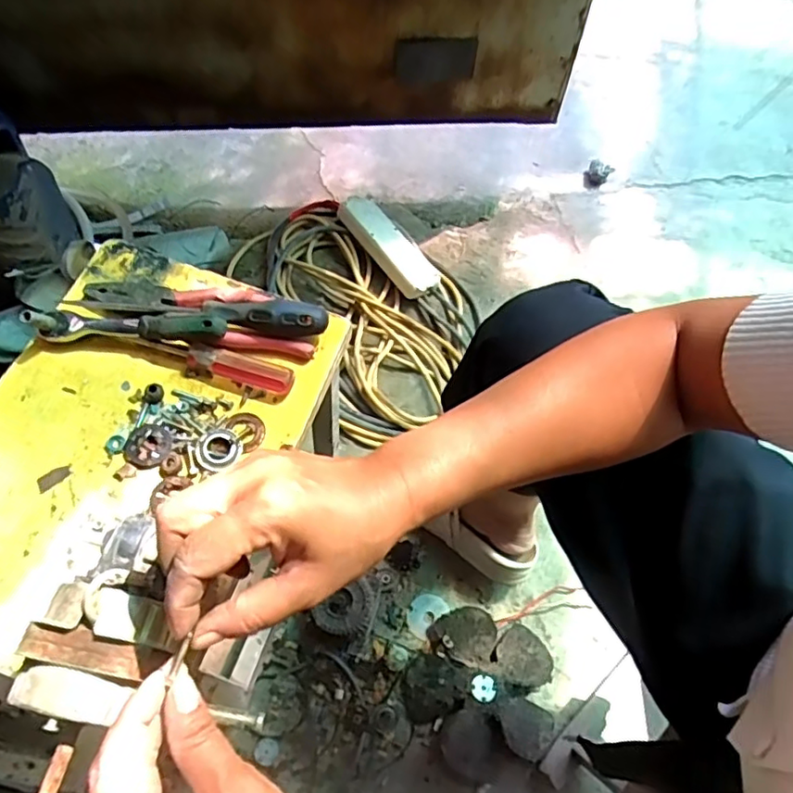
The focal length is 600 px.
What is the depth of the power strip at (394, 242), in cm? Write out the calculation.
Opposite edges: (348, 197), (429, 290)
True size ≈ 22.6 cm
Size in the image = √((429 − 348)² + (290 − 197)²) = 123 px
Distance from the camera = focal length × true size ÷ size in the image = 600 × 22.6 ÷ 123 = 110.2 cm
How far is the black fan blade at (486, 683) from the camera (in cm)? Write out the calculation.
Opposite edges: (477, 607), (477, 782)
True size ≈ 22.6 cm
Size in the image = 782 − 607 = 175 px
Distance from the camera = focal length × true size ÷ size in the image = 600 × 22.6 ÷ 175 = 77.5 cm
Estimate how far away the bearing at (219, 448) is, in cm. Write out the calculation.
Opposite edges: (195, 450), (243, 450)
True size ≈ 3.6 cm
Size in the image = 243 − 195 = 48 px
Distance from the camera = focal length × true size ÷ size in the image = 600 × 3.6 ÷ 48 = 45.0 cm
